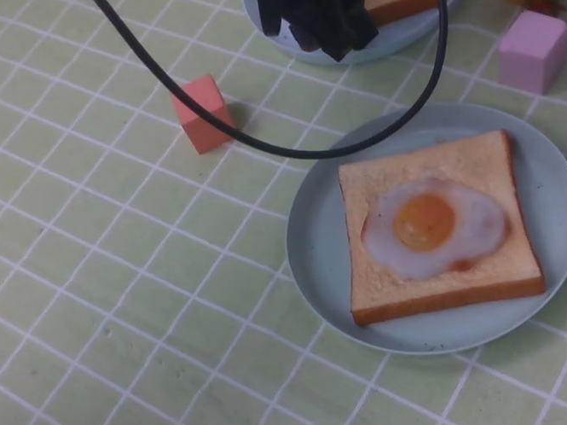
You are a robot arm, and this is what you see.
What's the actual width across the toast at pixel (x=471, y=161)? Answer: 109 mm, roughly.
what depth is the toast at pixel (x=471, y=161) at Answer: About 505 mm from the camera.
